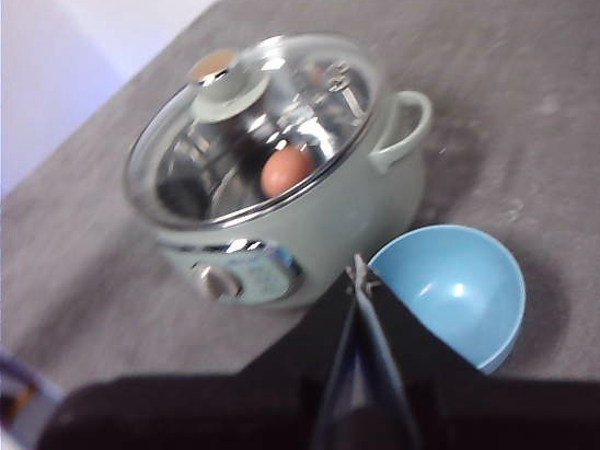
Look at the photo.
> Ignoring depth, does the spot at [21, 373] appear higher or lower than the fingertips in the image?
Lower.
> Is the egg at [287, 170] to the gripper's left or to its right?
Left.
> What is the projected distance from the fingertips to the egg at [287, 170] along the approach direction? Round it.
About 12 inches.
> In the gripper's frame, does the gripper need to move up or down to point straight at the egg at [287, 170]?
Down.
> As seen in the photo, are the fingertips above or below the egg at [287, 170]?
Below.
